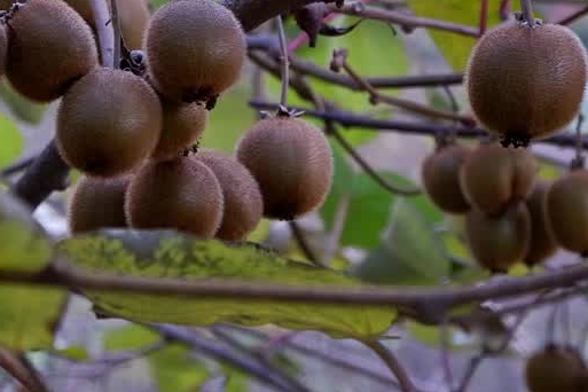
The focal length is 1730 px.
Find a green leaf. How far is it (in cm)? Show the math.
Position in the image: (214, 266)
Endpoints: (62, 252), (393, 316)
Size in the image = √((393 − 62)² + (316 − 252)²) = 337 px
True size ≈ 10.1 cm
Depth = focal length × true size ÷ size in the image = 1730 × 10.1 ÷ 337 = 51.8 cm
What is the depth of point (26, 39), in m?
0.621
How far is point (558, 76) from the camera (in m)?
0.611
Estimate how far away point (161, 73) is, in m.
0.593
